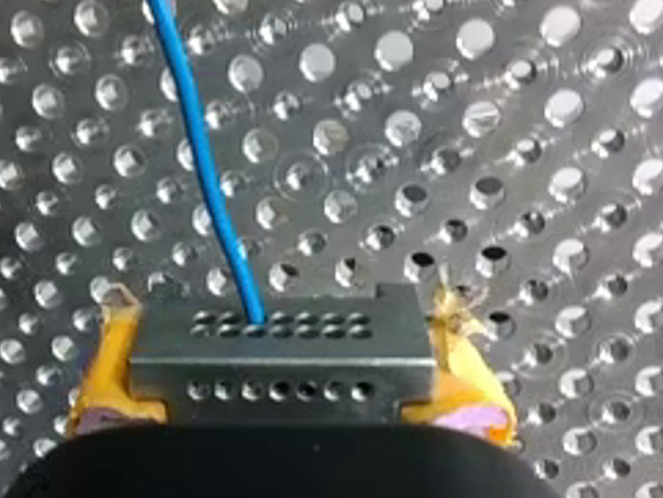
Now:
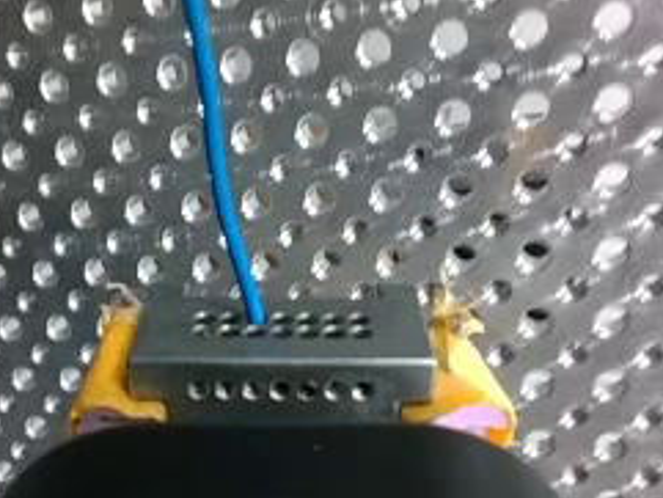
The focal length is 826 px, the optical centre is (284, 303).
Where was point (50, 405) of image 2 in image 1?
hidden
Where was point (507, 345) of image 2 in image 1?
hidden
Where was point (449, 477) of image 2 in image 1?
on the gripper
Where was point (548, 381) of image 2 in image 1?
hidden
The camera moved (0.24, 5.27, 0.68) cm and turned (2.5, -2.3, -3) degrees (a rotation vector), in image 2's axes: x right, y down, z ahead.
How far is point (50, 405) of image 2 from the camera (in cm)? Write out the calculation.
Same point in image 1: hidden, so can't triangulate
Depth by eye ~ 30.7 cm
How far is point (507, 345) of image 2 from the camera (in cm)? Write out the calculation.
Same point in image 1: hidden, so can't triangulate
Depth by eye ~ 25.5 cm
